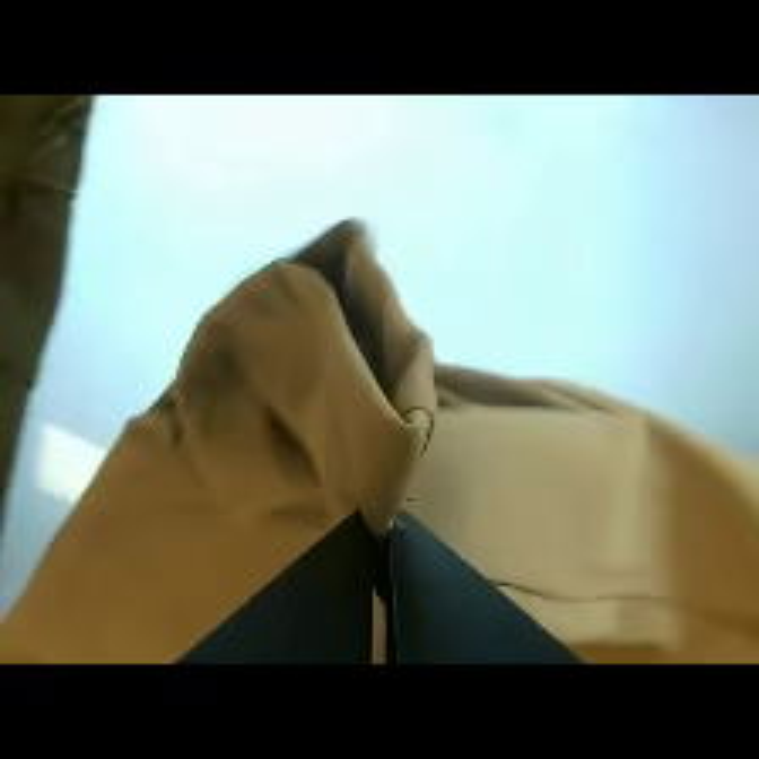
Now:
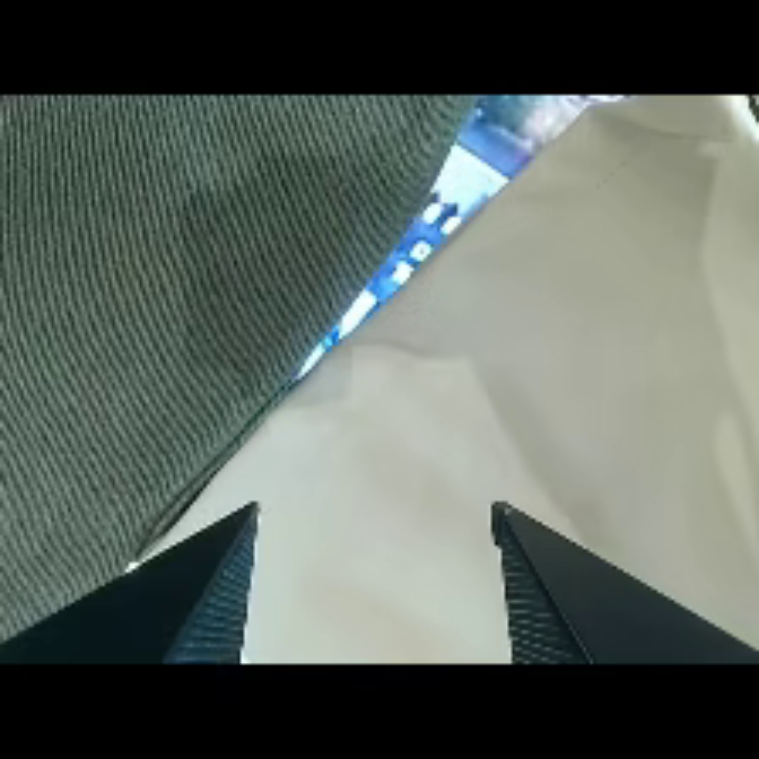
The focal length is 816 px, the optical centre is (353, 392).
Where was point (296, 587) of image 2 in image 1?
out of view
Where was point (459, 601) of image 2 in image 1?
out of view
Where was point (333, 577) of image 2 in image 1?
out of view
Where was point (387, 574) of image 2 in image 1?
out of view
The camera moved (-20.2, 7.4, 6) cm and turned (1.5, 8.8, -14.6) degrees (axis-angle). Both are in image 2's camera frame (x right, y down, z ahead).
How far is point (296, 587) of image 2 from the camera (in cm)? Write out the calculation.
In image 1: out of view, so can't triangulate
Depth ≈ 26.7 cm
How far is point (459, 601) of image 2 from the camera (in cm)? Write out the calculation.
In image 1: out of view, so can't triangulate
Depth ≈ 27.1 cm
